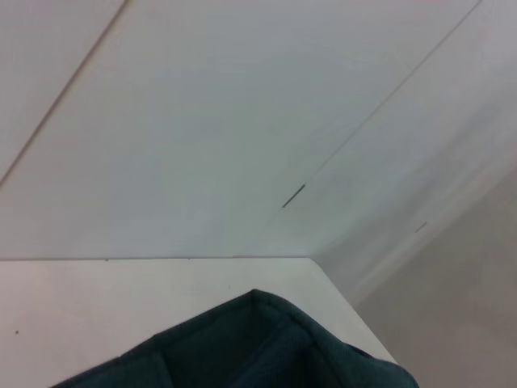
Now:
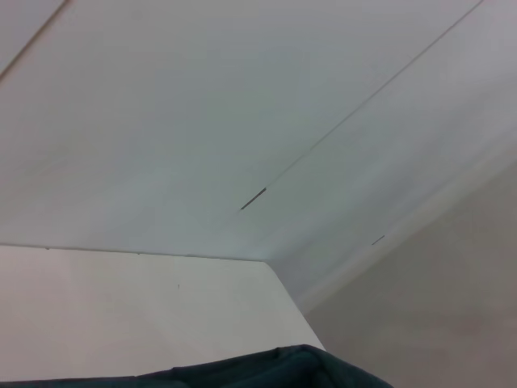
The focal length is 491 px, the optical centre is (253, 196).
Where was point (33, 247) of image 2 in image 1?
[94, 261]
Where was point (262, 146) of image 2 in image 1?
[297, 144]
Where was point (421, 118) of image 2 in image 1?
[454, 99]
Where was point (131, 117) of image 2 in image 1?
[174, 130]
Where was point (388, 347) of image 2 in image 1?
[442, 333]
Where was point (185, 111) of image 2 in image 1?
[223, 118]
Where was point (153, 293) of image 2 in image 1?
[207, 295]
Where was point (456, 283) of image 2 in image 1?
[507, 263]
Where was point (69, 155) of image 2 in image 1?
[121, 171]
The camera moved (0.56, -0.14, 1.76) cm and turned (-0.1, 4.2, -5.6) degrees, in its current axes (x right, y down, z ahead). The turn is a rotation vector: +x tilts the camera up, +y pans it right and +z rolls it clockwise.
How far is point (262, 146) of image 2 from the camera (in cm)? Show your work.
Same point in image 1: (297, 144)
Lens distortion: small
With the camera's turn undone = (297, 144) rotated by (0.1, -4.2, 5.6) degrees = (266, 146)
Parallax in x = 266 − 262 = 4 px, too small to triangulate
Depth by eye ≈ 52.4 cm
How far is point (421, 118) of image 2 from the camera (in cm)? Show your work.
Same point in image 1: (454, 99)
Lens distortion: small
With the camera's turn undone = (454, 99) rotated by (0.1, -4.2, 5.6) degrees = (421, 119)
Parallax in y = 119 − 118 = 1 px, too small to triangulate
Depth by eye ≈ 70.6 cm
